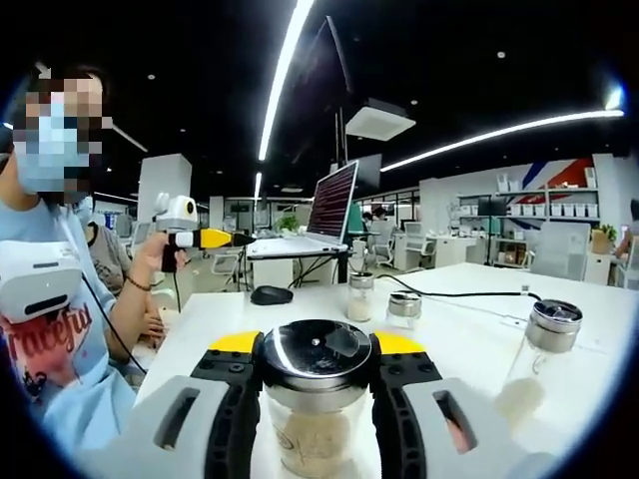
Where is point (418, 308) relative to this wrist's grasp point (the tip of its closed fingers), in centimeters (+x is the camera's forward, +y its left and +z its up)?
(11.1, -11.8, -3.4)

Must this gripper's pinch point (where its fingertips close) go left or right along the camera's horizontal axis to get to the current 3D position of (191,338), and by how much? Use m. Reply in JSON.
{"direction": "left", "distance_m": 0.215}

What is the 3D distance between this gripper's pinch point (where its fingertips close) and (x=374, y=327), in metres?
0.255

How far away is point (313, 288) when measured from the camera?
593mm

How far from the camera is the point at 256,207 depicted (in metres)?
4.949

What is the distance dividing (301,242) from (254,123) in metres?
3.306

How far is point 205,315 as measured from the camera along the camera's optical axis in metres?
0.362

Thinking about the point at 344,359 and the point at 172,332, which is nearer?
the point at 344,359

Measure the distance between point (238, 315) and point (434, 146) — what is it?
440.9 centimetres

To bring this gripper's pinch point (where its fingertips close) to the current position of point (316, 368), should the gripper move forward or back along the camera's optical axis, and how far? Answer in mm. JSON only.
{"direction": "back", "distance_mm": 56}

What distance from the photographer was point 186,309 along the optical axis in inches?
14.72

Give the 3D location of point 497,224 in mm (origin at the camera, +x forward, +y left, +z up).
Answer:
(2705, -3167, 268)

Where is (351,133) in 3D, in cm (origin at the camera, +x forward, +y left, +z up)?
(320.5, -57.3, 178.7)

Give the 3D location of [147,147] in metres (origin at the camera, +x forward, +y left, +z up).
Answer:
(3.049, 3.619, 1.956)

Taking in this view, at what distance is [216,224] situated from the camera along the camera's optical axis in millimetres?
4849

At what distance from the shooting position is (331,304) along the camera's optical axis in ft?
1.539

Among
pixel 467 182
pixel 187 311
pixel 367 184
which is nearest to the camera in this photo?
pixel 187 311

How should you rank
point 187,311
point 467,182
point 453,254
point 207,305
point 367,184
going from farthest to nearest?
point 467,182 > point 453,254 > point 367,184 > point 207,305 > point 187,311

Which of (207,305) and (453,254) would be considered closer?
(207,305)

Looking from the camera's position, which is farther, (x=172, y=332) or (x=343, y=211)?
(x=343, y=211)

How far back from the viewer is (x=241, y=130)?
10.790 feet

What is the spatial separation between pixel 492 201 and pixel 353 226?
266.8cm

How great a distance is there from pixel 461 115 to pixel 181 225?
148.36 inches

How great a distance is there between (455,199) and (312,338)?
5279mm

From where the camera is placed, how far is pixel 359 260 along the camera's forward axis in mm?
2211

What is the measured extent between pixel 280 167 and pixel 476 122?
4470mm

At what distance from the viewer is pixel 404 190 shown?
196.03 inches
